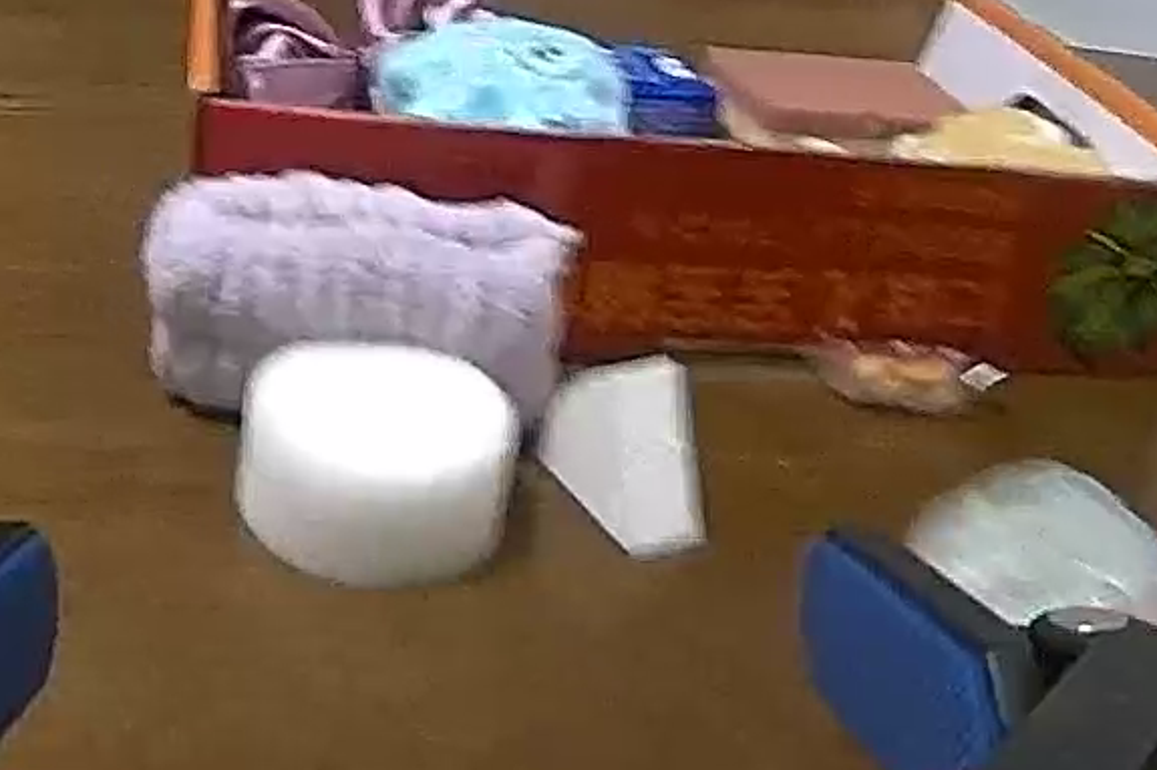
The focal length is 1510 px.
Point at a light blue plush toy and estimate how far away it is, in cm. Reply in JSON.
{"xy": [500, 73], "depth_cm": 51.3}
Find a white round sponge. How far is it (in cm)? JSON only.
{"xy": [377, 463], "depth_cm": 31.4}
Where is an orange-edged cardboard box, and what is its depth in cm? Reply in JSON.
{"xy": [713, 244], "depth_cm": 41.0}
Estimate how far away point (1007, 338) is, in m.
0.44
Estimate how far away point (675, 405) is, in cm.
34.9
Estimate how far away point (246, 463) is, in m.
0.33
